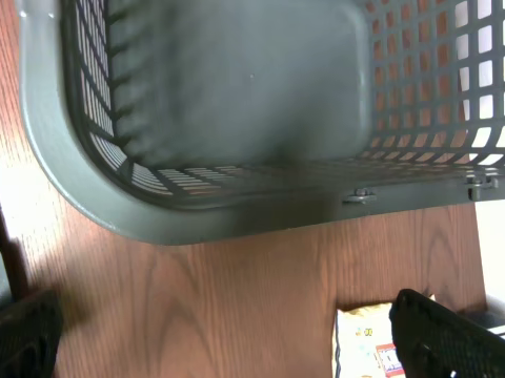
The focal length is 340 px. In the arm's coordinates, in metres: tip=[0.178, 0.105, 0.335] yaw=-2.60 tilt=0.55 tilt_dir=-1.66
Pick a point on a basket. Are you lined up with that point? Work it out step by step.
Basket: pixel (199, 210)
Where the gripper would land: (165, 252)
Offset right in the picture: about 0.016 m
Offset up in the picture: about 0.021 m
Picture right, in the arm's axes = (cos(yaw), sin(yaw)) = (cos(-2.60), sin(-2.60)) = (-0.857, -0.516)
Picture up, in the arm's axes = (-sin(yaw), cos(yaw)) = (0.516, -0.857)
Move = offset right * picture right + offset up * picture up = 0.016 * (-0.857, -0.516) + 0.021 * (0.516, -0.857) = (-0.003, -0.026) m
Target = tip + move = (0.178, 0.105) + (-0.003, -0.026) = (0.175, 0.079) m
Distance to move = sqrt((-0.003)^2 + (-0.026)^2) = 0.026 m
Lined up (within 0.02 m)? 0.026 >= 0.02, so no
